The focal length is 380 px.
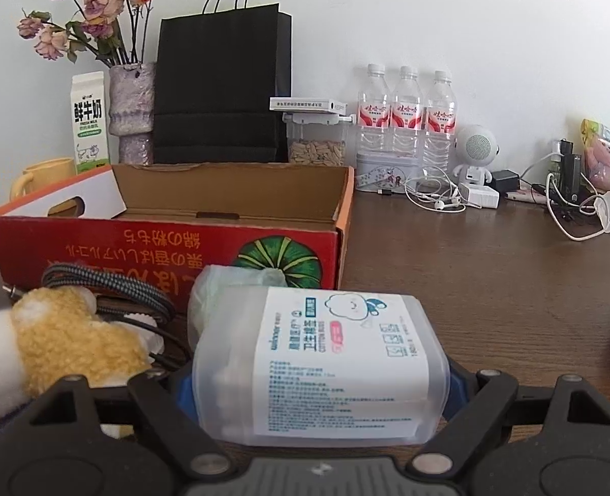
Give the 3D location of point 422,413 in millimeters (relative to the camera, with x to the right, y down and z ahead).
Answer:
(35, 49, 101)

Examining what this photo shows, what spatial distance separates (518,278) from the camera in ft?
1.070

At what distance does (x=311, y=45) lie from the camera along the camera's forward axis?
0.659 meters

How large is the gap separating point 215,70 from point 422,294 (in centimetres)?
53.8

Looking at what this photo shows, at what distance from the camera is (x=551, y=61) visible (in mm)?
570

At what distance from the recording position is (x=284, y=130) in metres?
0.650

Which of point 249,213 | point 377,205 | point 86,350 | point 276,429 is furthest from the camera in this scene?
point 377,205

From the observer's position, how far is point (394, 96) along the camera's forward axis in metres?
0.646

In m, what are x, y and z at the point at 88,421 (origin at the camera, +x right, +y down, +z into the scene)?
(-0.047, 0.036, 0.065)

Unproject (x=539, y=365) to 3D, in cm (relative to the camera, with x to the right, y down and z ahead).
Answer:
(15.3, 7.6, 20.4)

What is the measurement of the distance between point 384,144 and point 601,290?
17.82 inches

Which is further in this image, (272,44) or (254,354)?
(272,44)

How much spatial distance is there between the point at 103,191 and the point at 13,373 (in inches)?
13.99

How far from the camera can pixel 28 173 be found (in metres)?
0.457

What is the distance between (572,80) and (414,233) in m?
0.543

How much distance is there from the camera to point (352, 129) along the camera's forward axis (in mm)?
649

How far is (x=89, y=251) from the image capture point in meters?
0.246

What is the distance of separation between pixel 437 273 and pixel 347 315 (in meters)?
0.238

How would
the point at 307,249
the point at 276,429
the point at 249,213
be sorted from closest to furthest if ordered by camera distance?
the point at 276,429, the point at 307,249, the point at 249,213

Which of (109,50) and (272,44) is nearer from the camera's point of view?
(272,44)

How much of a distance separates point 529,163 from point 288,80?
50.4 centimetres

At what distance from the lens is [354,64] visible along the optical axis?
2.161 ft

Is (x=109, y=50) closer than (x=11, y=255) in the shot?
No
